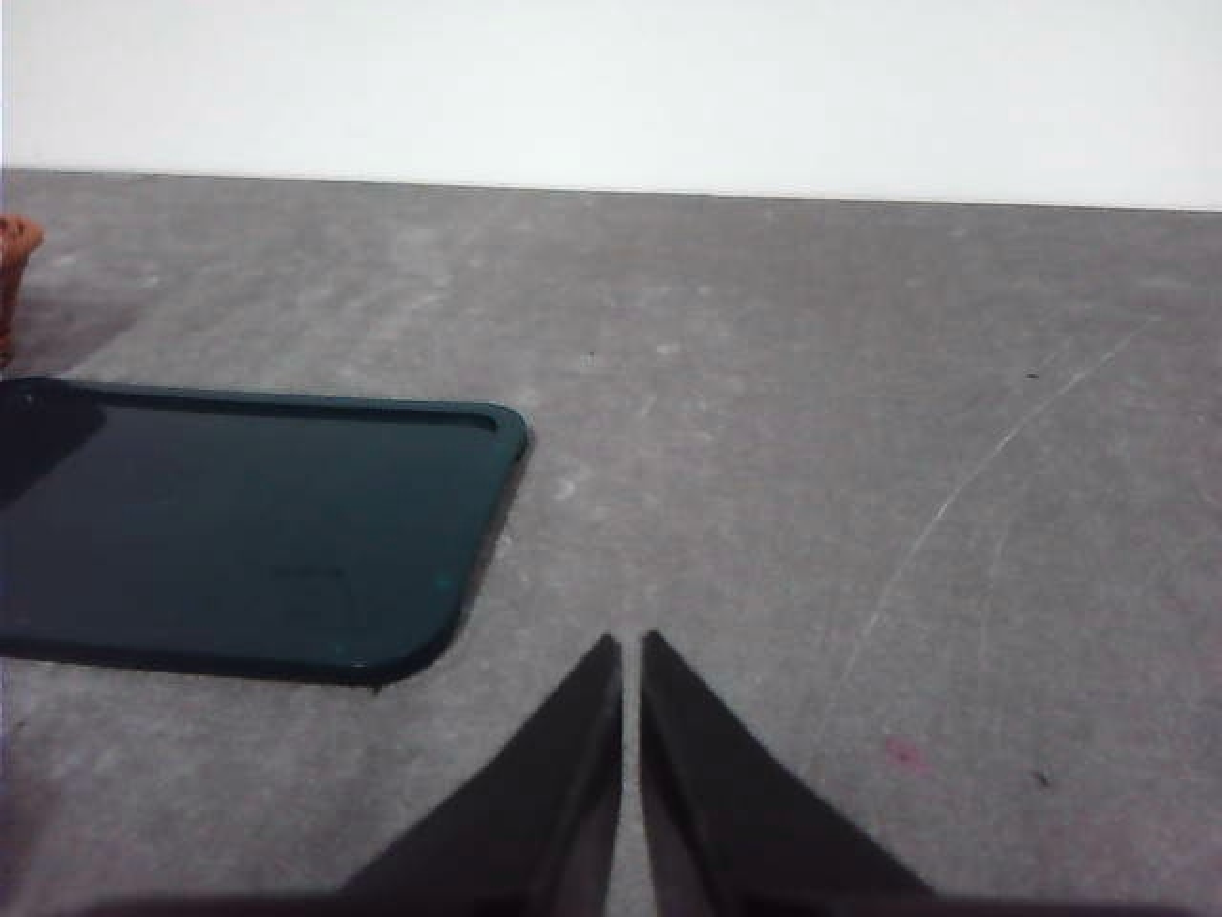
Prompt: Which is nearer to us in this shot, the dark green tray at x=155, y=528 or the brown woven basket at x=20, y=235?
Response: The dark green tray.

